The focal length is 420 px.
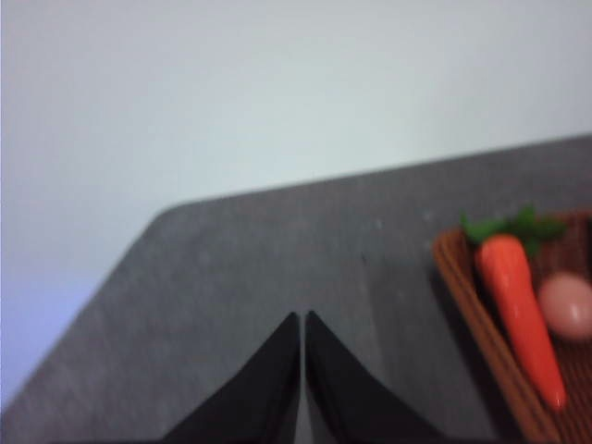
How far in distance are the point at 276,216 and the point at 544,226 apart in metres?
0.373

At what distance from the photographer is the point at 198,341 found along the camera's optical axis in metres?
0.416

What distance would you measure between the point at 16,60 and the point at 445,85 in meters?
0.671

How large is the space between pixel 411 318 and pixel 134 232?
57.3 centimetres

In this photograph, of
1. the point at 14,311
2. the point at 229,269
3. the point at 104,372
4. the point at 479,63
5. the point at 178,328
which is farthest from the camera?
the point at 14,311

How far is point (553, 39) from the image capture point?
2.066ft

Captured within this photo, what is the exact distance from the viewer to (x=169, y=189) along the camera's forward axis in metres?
0.742

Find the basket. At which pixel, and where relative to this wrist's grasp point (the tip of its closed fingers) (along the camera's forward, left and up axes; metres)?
(480, 325), offset (0.158, -0.117, -0.039)

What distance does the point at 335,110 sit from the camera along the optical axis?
2.220 feet

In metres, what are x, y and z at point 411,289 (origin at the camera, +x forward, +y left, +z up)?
(0.427, -0.110, -0.069)

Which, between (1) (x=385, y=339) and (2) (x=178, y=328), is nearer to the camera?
(1) (x=385, y=339)

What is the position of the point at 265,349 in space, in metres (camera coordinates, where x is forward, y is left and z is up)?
(0.098, 0.009, -0.030)

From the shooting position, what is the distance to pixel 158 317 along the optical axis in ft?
1.519

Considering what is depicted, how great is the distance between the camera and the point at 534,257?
14.93 inches

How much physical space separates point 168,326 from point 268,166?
35.4 centimetres

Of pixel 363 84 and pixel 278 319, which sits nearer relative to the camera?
pixel 278 319

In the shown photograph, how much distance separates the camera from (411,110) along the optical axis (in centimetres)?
67.7

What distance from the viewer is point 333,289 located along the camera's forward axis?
17.74 inches
